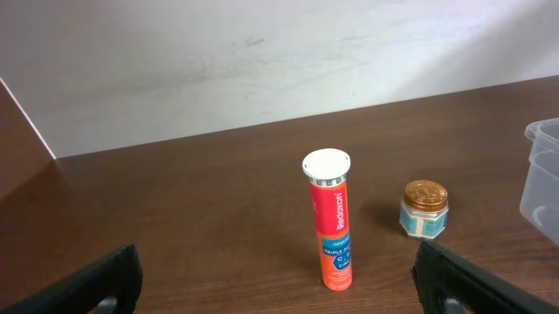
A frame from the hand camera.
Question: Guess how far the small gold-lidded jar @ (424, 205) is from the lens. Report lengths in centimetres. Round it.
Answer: 27 cm

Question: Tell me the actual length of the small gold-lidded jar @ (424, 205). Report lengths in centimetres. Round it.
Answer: 6 cm

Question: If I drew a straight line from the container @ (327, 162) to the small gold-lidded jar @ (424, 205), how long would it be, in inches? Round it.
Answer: 5 in

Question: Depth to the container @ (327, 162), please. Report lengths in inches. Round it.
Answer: 8 in

